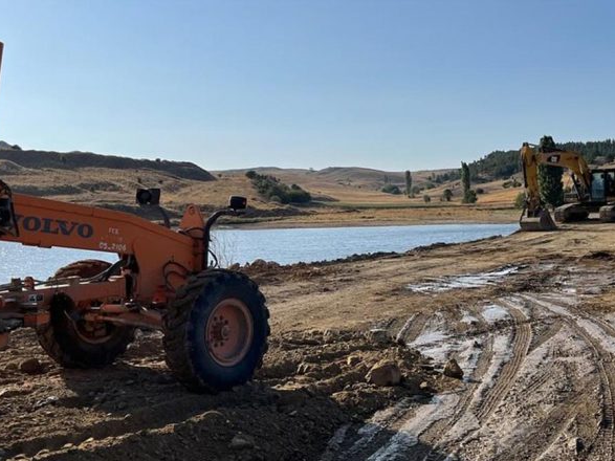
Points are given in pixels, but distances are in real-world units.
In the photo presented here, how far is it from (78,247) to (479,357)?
4831 millimetres

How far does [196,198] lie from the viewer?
65.9 metres

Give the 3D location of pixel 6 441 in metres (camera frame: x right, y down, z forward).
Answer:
(-2.05, 1.44, 5.21)

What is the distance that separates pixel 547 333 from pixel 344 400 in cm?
434

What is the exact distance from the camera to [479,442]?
19.1 feet

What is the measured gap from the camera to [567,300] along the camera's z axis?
12.9 metres

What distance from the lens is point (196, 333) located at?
6108 millimetres

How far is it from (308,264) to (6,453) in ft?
53.1

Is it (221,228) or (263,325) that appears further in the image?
(221,228)

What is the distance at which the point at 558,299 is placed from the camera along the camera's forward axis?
13024 millimetres

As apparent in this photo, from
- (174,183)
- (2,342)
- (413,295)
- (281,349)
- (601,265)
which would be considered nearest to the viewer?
(2,342)

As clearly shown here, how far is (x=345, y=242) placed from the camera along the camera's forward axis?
116 ft

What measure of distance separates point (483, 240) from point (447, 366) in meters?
22.3

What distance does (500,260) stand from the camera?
20.5 m

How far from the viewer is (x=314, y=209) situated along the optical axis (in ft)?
233

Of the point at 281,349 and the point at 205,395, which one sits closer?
the point at 205,395

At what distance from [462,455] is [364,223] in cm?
4753

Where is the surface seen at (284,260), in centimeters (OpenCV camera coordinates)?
(-78, 102, 2583)

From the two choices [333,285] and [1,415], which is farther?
[333,285]

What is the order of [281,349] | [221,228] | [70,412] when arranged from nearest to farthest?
[70,412], [281,349], [221,228]

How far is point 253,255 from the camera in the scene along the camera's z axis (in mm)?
28887

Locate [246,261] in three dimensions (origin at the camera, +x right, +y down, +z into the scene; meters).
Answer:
(-2.12, 1.08, 26.45)

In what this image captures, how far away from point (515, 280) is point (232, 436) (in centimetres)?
1156
